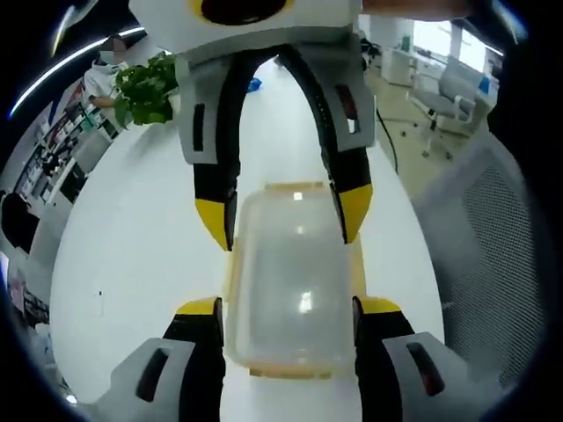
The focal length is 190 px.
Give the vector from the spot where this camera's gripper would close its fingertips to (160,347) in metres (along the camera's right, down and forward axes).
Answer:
(-0.050, 0.006, -0.077)

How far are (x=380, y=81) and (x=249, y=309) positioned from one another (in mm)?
3913

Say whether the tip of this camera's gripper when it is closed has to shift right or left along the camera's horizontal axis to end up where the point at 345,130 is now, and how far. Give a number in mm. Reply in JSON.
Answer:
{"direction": "right", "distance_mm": 33}

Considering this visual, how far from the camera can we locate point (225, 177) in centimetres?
10.7

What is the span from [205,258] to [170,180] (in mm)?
219

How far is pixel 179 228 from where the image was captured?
273 millimetres

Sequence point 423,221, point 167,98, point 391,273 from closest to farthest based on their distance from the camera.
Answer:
point 391,273 < point 423,221 < point 167,98

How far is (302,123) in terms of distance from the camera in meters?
0.395

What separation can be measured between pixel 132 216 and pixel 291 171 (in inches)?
14.00

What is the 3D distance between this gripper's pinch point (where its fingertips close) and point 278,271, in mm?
99

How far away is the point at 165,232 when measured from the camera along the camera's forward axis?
0.889 feet

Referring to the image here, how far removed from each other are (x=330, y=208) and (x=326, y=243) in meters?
0.053

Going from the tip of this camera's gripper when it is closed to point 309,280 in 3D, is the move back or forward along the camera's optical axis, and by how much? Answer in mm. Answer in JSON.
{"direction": "forward", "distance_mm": 86}

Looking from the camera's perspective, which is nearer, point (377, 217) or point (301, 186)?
point (377, 217)

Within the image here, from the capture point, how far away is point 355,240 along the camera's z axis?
230mm

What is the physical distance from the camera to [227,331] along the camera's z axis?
7.15 inches

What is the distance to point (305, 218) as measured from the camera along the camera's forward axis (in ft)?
0.845

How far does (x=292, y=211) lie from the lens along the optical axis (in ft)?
0.874

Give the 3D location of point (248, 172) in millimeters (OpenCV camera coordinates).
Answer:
(-68, -68, 321)

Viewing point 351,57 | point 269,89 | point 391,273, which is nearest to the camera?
point 351,57

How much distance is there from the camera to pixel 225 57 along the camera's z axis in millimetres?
63

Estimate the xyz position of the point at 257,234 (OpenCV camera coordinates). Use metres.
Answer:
(-0.041, 0.032, 0.252)

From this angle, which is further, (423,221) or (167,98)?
(167,98)

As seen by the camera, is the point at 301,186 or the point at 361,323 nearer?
the point at 361,323

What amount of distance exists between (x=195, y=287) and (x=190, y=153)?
19.4 centimetres

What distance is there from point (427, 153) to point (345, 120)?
6.475ft

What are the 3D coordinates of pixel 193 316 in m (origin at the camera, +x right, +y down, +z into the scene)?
(-0.048, 0.054, 0.075)
